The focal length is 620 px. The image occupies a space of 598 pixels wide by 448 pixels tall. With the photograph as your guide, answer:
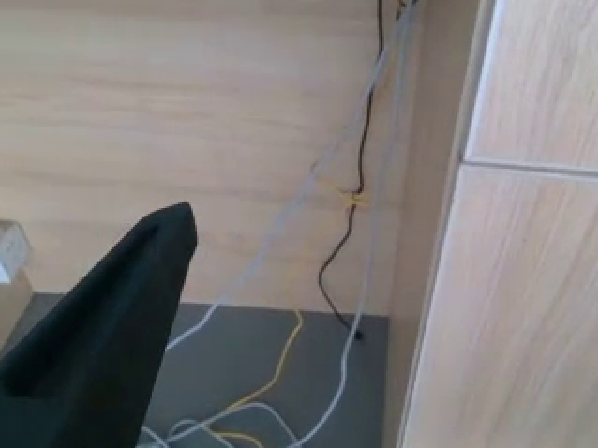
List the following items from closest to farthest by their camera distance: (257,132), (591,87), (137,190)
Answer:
1. (591,87)
2. (257,132)
3. (137,190)

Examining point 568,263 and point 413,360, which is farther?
point 413,360

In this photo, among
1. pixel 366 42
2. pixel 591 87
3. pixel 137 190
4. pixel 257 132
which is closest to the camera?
pixel 591 87

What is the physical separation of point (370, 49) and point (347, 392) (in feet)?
2.083

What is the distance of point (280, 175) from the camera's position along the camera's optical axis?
1.087 metres

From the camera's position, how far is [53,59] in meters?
1.010

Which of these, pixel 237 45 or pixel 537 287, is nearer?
pixel 537 287

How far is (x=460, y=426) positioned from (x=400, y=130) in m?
0.507

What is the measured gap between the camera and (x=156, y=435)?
1.145 m

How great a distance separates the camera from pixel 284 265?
1.243 metres

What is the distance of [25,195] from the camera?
122.6cm

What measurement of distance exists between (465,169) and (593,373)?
0.255m

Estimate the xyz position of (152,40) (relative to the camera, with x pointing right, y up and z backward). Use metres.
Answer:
(-0.202, 0.260, -0.958)

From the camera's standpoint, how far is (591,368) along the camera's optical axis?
495mm

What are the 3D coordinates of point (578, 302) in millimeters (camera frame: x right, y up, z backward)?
(204, -58, -438)

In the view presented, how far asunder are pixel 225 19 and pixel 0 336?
77.7 centimetres

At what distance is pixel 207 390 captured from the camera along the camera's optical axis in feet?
4.020

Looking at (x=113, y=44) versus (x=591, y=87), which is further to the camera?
(x=113, y=44)

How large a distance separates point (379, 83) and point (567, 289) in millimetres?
554

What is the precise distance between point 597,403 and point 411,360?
0.176m

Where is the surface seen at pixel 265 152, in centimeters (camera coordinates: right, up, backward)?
(-5.0, 11.3, -106.0)

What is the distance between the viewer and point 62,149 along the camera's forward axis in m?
1.130

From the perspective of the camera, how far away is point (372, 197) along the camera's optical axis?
1.079 metres
